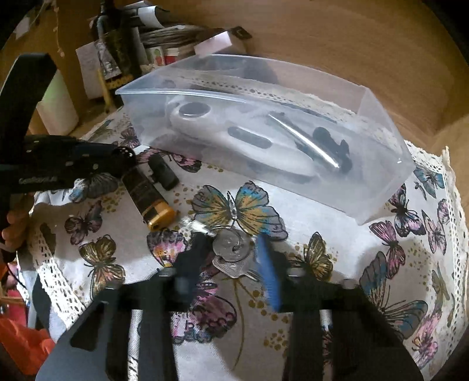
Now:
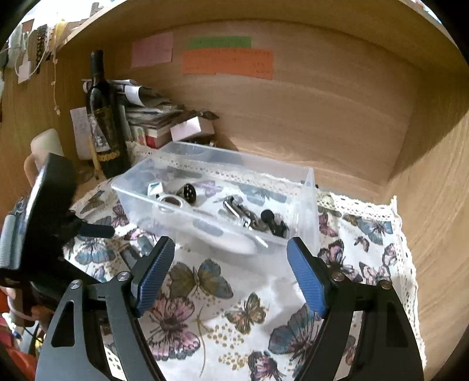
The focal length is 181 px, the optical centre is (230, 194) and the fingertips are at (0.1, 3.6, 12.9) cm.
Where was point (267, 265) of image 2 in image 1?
[331, 194]
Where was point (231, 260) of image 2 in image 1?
[283, 183]
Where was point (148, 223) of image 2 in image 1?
[165, 141]
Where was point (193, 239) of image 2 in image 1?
[228, 154]
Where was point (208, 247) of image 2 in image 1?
[249, 165]
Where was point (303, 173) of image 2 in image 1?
[359, 93]
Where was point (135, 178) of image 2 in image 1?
[149, 83]
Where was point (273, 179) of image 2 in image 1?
[319, 102]
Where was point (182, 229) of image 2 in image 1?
[211, 139]
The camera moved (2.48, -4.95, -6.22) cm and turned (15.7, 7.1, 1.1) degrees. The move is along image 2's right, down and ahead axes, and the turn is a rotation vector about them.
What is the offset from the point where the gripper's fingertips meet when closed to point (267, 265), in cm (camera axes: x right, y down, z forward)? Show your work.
Same point in image 1: (331, 194)
Lens distortion: too large to triangulate
Depth ≈ 18.8 cm
Right of the camera ≈ 4.1 cm
Down from the camera ≈ 7.9 cm
From the fingertips = (right, down, depth) - fingertips = (4.1, 7.9, 18.8) - (0.1, 3.6, 12.9) = (4.0, 4.3, 5.9) cm
Would closing now pinch that exact spot? no
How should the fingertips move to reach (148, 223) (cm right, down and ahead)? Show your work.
Same point in image 1: (165, 141)
Lens distortion: too large to triangulate
Depth ≈ 22.4 cm
Right of the camera ≈ -10.9 cm
Down from the camera ≈ 3.9 cm
From the fingertips = (right, down, depth) - fingertips = (-10.9, 3.9, 22.4) - (0.1, 3.6, 12.9) = (-11.0, 0.3, 9.5) cm
Would closing now pinch that exact spot? no
